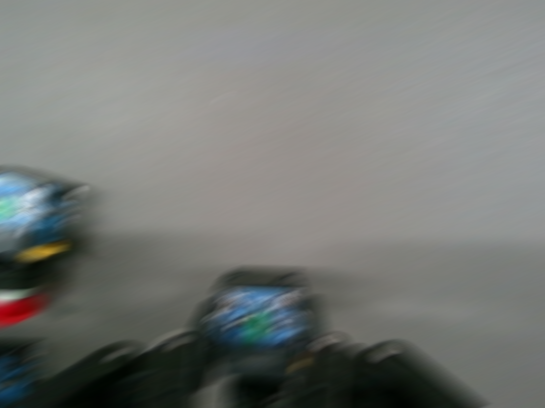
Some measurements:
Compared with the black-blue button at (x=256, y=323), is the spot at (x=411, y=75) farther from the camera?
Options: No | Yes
Yes
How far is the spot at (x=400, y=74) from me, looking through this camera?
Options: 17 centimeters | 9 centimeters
17 centimeters
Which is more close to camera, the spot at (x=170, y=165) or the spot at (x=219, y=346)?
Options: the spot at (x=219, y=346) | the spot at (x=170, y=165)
the spot at (x=219, y=346)
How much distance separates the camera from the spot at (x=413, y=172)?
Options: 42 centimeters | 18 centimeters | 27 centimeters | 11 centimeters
18 centimeters
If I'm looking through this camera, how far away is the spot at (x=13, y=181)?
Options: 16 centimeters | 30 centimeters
16 centimeters
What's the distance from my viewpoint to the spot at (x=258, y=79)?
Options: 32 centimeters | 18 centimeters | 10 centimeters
18 centimeters
